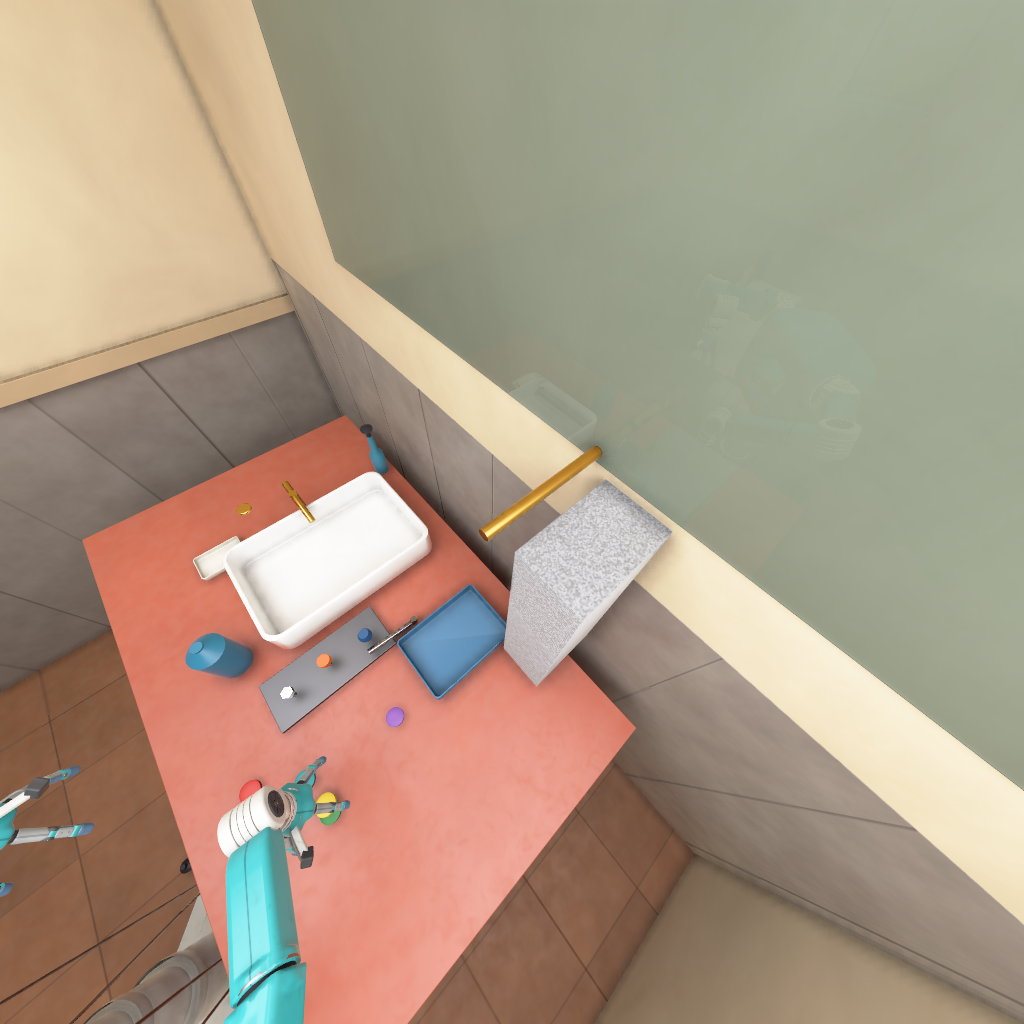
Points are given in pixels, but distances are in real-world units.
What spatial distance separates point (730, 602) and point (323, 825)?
96.1cm

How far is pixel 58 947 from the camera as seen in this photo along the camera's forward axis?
49.05 inches

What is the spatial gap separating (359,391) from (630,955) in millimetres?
2296

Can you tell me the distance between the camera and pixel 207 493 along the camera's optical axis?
125.4 centimetres

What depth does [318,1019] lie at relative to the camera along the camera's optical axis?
25.73 inches

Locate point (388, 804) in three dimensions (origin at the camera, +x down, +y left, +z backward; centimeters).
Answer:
(66.4, 28.0, -82.2)

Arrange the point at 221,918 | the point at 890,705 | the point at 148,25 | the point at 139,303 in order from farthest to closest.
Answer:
1. the point at 139,303
2. the point at 148,25
3. the point at 221,918
4. the point at 890,705

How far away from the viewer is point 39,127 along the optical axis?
0.861 m

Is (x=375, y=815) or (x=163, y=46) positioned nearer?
(x=375, y=815)

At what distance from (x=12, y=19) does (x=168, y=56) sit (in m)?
0.264

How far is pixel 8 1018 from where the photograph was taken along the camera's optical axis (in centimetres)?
116.1

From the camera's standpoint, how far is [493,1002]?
1.224 meters

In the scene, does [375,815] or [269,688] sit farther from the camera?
[269,688]

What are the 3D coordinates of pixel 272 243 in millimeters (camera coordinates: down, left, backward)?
(-890, 794, -1200)

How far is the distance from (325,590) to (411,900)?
2.427 feet

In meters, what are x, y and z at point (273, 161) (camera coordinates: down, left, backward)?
(-0.828, 0.564, -0.855)

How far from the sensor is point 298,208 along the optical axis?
895 mm

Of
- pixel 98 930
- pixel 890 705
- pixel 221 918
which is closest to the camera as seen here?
pixel 890 705

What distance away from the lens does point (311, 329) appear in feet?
4.686

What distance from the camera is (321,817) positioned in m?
0.790

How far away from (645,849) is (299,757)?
1427mm

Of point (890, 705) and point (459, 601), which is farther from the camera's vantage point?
point (459, 601)

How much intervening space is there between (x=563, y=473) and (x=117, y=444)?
176.9 cm
